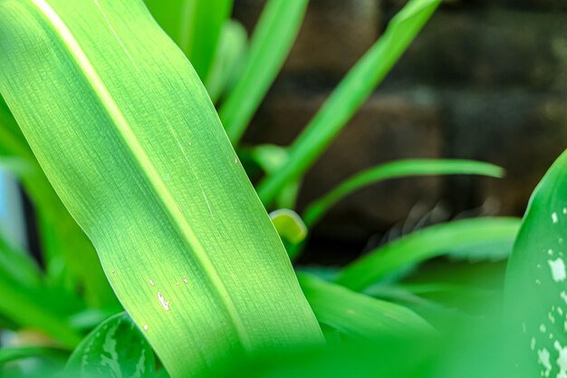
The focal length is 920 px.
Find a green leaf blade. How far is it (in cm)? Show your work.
Pixel: (360, 312)
Edge pixels: (302, 287), (431, 332)
Apparent size = √((431 - 302)² + (332 - 287)²) = 137 px
Physical size ≈ 10.0 cm
Distance from the camera = focal length × physical size / apparent size = 920 × 10.0 / 137 = 67.2 cm
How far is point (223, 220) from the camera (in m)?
0.599
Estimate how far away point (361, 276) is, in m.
0.854
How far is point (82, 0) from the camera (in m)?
0.647
